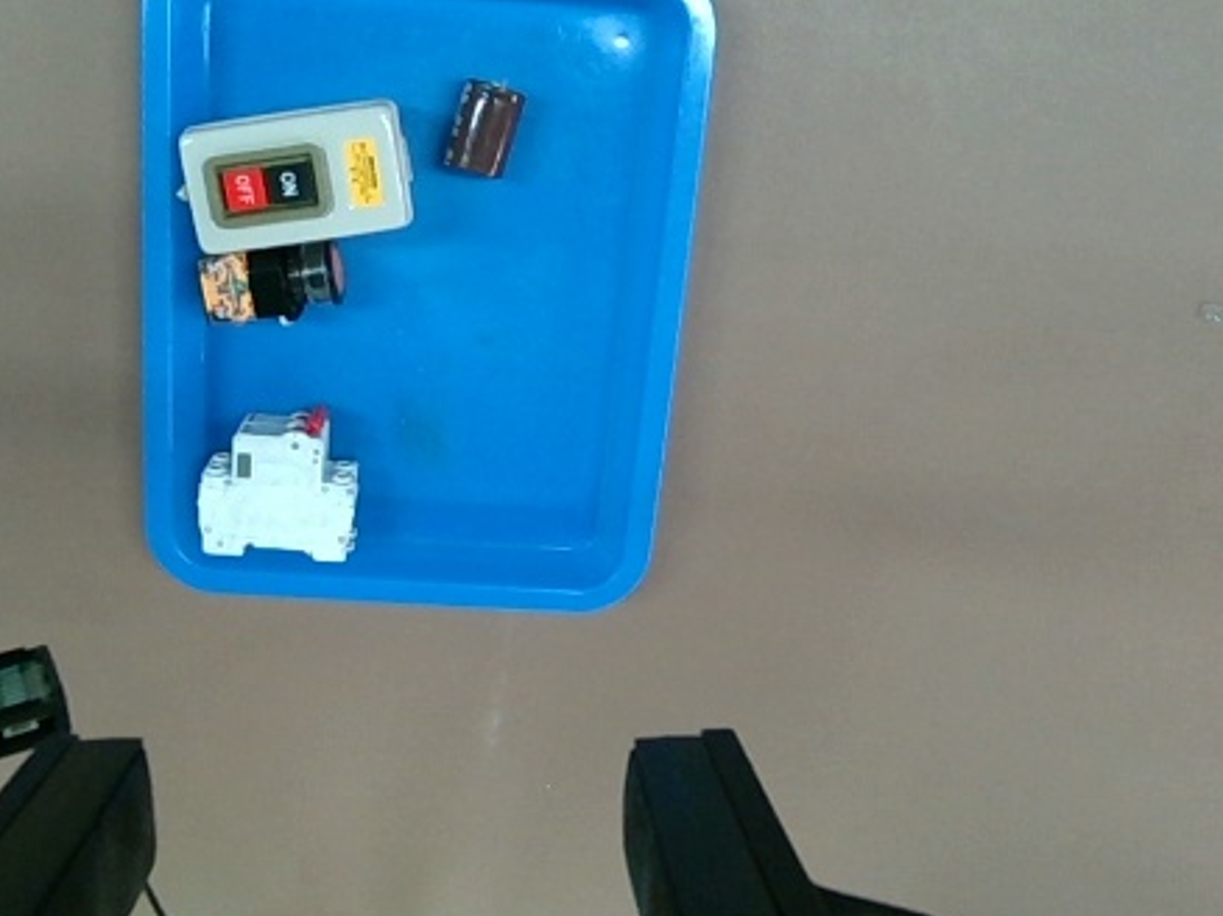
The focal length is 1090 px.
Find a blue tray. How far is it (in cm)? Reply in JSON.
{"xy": [649, 261], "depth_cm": 53.6}
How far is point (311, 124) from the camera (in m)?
0.482
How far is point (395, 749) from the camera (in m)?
0.636
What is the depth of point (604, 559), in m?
0.582
